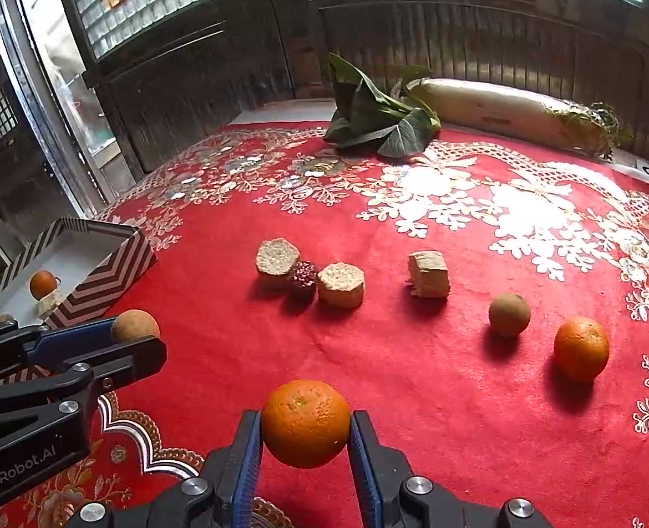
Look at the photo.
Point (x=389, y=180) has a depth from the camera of 12.6 inches.
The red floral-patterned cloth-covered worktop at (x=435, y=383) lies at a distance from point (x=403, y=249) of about 4.2 inches.
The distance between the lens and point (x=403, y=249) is 9.5 inches.
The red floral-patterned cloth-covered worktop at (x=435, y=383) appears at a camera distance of 6.2 inches.
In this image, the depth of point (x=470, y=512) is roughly 2.5 inches.
